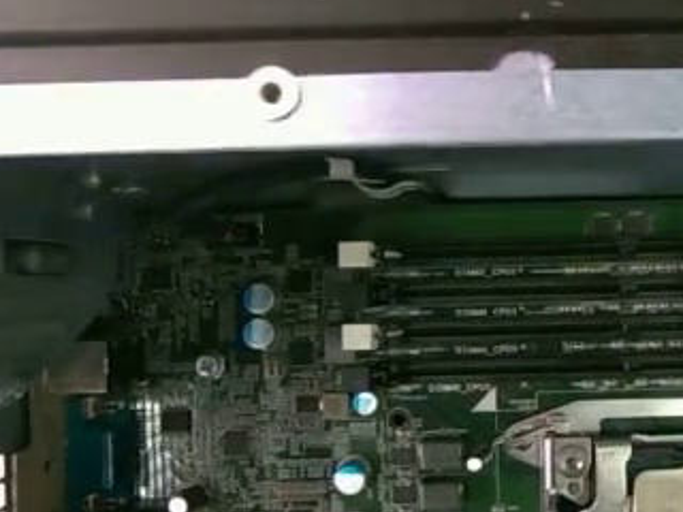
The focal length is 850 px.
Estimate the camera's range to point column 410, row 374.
Maybe 22.1 cm.
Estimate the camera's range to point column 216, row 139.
Maybe 7.8 cm.
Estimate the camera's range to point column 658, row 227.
Maybe 21.5 cm.
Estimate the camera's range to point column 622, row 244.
Maybe 21.6 cm.
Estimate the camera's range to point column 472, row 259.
Maybe 22.1 cm.
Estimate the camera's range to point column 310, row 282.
Maybe 22.7 cm.
